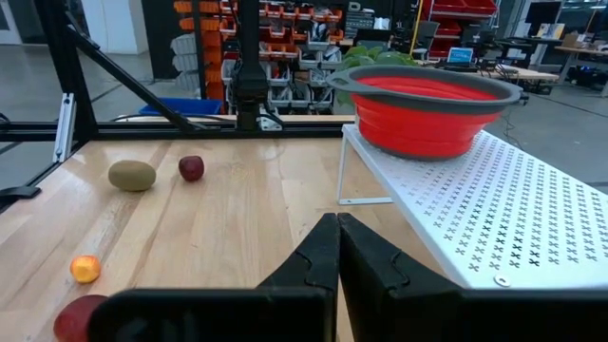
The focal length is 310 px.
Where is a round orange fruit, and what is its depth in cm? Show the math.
Pixel: (85, 266)
Edge pixels: (85, 256), (85, 282)
Apparent size = 282 - 256 = 26 px
Physical size: about 2.9 cm
Distance = focal length * physical size / apparent size = 310 * 2.9 / 26 = 34.6 cm
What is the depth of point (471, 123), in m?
0.312
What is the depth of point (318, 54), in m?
2.276
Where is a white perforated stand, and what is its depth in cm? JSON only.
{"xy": [505, 218], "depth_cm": 26.1}
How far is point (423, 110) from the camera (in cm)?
29.9
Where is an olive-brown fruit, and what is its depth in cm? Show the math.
Pixel: (131, 175)
Edge pixels: (132, 161), (132, 191)
Apparent size = 191 - 161 = 30 px
Physical size: about 5.1 cm
Distance = focal length * physical size / apparent size = 310 * 5.1 / 30 = 52.7 cm
